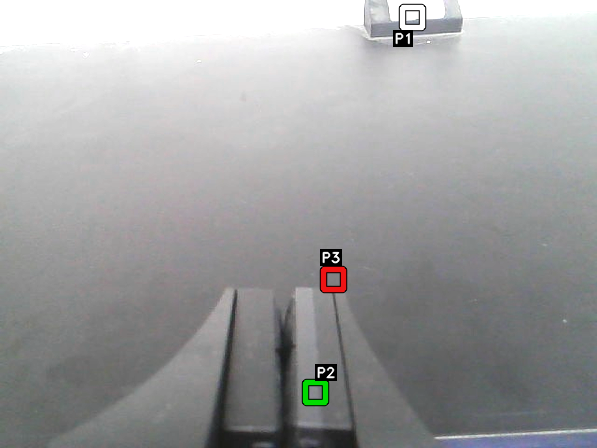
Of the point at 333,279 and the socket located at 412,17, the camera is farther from the socket located at 412,17.
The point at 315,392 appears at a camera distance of 7.7 centimetres.
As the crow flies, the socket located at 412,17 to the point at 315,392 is 83.5 centimetres.
